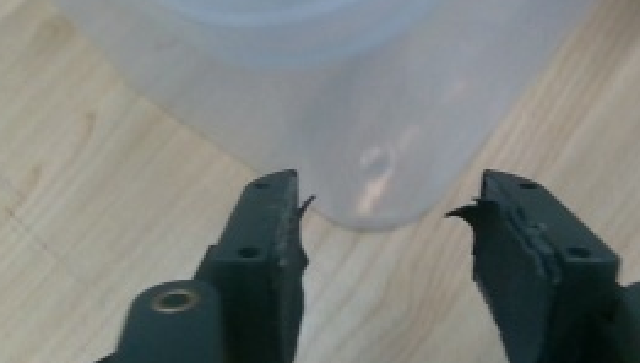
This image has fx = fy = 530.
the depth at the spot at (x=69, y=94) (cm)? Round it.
26 cm
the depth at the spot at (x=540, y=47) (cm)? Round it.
20 cm
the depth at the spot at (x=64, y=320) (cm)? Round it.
20 cm
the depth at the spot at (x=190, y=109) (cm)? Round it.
21 cm
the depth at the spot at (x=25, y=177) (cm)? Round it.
24 cm
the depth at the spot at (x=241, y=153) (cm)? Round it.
20 cm
